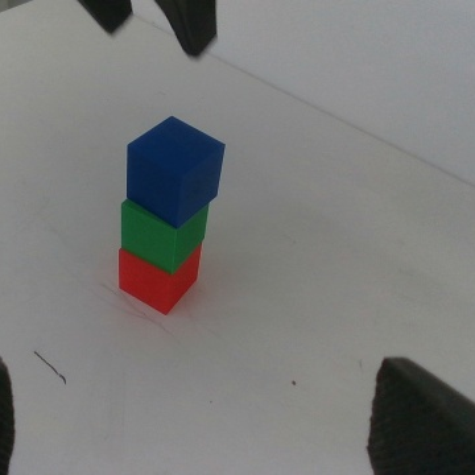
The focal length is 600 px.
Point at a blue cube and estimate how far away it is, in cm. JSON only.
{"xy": [173, 153], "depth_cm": 41.6}
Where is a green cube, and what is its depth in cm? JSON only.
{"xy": [161, 243], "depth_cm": 45.4}
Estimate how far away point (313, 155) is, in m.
0.692
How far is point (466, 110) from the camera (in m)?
0.630
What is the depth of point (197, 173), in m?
0.415
